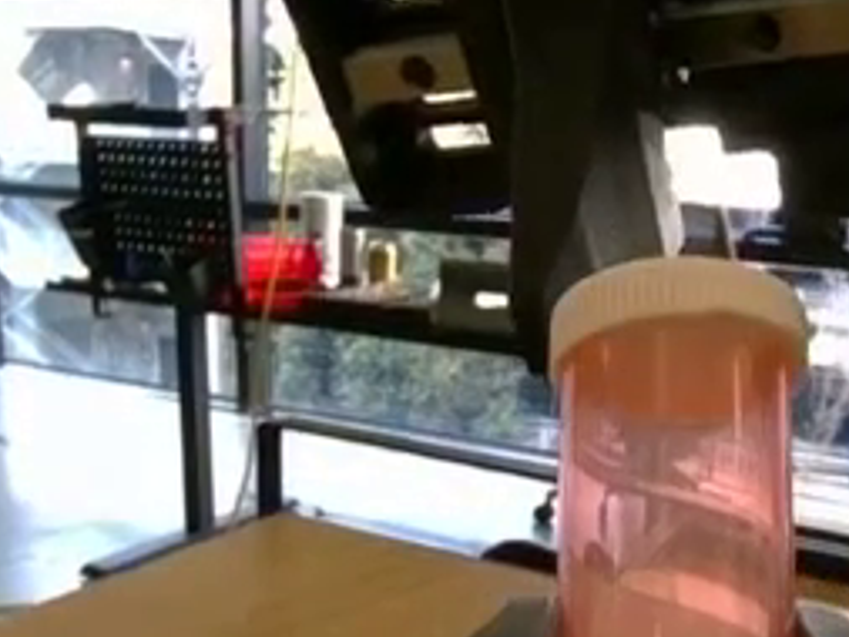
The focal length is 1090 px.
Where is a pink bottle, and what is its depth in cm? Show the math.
Position in the image: (679, 333)
Edge pixels: (562, 615), (793, 615)
Size in pixels = 793 - 562 = 231 px
Physical size ≈ 2.2 cm
Distance from the camera = focal length × physical size / size in pixels = 1090 × 2.2 / 231 = 10.4 cm
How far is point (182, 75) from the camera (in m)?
4.231
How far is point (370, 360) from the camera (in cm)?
391.2
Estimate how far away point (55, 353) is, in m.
4.691
